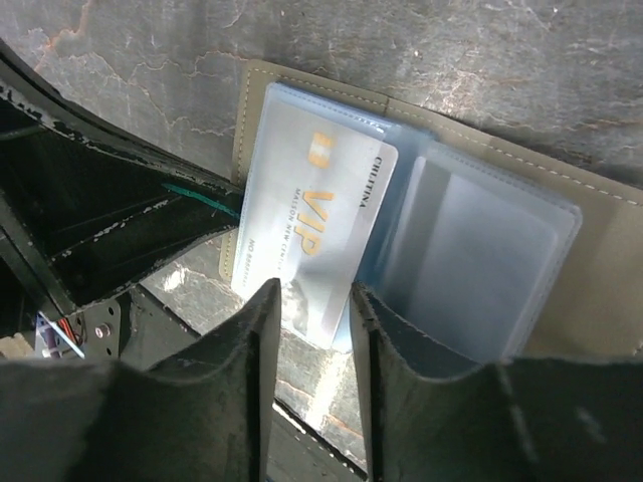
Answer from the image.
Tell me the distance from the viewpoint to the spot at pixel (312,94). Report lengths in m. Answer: 0.143 metres
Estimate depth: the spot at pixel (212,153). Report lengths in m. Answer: 0.194 metres
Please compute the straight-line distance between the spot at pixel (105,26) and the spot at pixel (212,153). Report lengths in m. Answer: 0.099 metres
